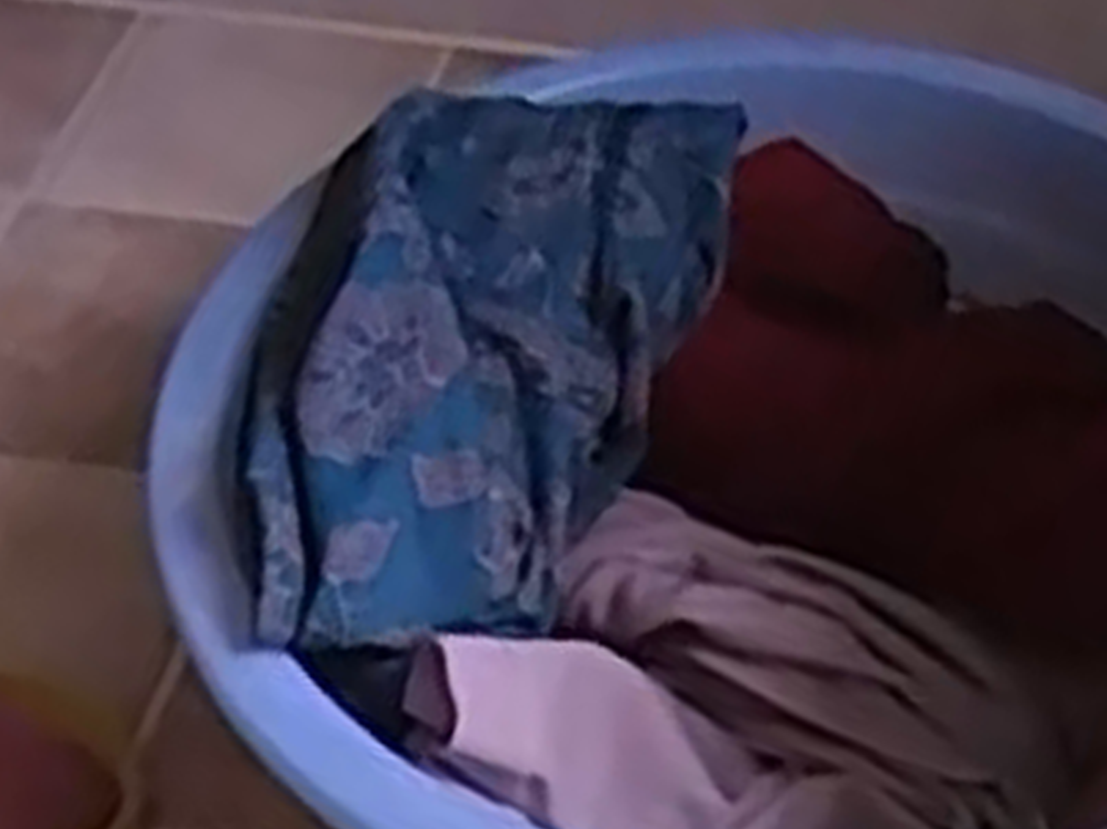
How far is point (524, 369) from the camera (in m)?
0.587
